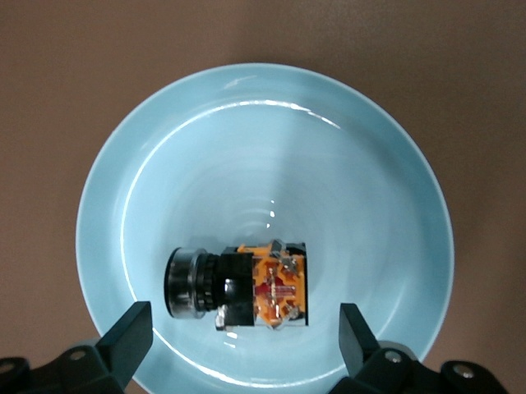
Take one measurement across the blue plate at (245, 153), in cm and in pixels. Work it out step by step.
Real size ≈ 18.6 cm
Opposite edges: (77, 229), (450, 229)
Size in pixels = 450 - 77 = 373 px
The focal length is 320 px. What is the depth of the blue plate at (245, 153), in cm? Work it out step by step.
Distance from the camera = focal length × real size / size in pixels = 320 × 18.6 / 373 = 16.0 cm
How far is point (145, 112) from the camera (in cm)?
16.0
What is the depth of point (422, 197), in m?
0.146
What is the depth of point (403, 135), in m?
0.141
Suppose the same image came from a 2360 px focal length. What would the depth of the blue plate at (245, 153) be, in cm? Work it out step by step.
Distance from the camera = focal length × real size / size in pixels = 2360 × 18.6 / 373 = 117.7 cm
